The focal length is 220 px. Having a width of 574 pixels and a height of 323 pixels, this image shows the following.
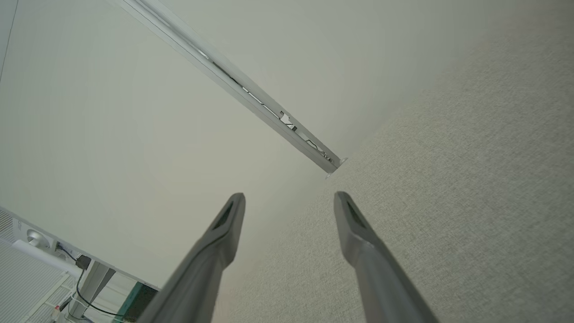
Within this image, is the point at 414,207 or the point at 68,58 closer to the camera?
the point at 414,207

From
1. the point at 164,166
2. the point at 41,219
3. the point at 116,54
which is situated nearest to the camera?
the point at 116,54

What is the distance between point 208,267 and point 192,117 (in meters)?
0.721

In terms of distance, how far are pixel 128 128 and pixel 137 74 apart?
177 millimetres

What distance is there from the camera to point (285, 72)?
641 mm

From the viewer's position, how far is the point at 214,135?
28.58 inches

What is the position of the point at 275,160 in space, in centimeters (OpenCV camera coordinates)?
(-3.7, -6.4, 76.1)

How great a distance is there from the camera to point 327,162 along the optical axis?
0.766 m

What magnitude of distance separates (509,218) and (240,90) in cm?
66.1

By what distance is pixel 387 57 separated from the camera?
61.4 centimetres

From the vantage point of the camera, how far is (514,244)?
146mm

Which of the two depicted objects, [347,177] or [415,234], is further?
[347,177]

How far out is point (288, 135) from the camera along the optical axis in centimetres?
72.2

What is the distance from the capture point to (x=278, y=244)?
0.440 m

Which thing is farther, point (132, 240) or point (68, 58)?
point (132, 240)

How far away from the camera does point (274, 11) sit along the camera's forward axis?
1.876ft

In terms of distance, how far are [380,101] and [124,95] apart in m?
0.783

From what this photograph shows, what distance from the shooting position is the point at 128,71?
639mm

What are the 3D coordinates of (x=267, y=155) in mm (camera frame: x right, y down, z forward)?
(-63, -80, 752)

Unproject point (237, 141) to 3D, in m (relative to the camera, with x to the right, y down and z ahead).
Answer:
(-0.159, -0.125, 0.732)

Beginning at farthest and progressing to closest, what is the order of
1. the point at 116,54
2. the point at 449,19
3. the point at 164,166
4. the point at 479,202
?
the point at 164,166 → the point at 116,54 → the point at 449,19 → the point at 479,202

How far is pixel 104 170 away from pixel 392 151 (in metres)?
0.935

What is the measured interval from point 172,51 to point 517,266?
79.0 centimetres
